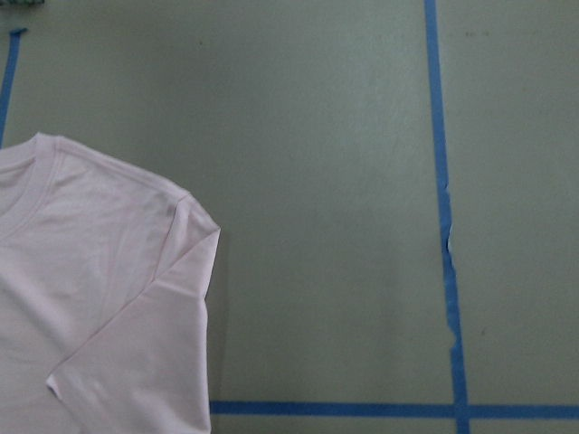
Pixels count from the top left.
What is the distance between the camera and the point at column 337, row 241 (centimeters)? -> 34.5 cm.
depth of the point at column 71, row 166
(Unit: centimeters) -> 37.6 cm.
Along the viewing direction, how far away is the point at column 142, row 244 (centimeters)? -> 35.4 cm.
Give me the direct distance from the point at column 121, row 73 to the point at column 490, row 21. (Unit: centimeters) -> 34.8 cm.
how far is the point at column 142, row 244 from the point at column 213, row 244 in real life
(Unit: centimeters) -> 6.1 cm.
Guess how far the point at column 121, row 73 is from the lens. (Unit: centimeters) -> 39.6 cm.
